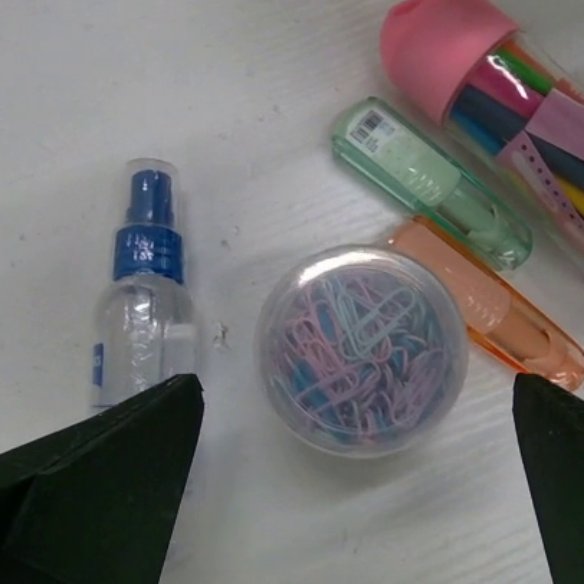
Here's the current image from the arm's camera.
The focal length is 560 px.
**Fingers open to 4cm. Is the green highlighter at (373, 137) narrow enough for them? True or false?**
True.

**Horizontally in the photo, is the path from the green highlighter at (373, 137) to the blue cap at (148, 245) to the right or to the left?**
left

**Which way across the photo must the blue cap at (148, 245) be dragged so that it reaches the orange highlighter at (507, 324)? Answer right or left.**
right

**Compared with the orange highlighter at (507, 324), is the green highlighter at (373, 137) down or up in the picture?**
up

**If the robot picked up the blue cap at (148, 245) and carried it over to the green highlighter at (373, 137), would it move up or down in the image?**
up

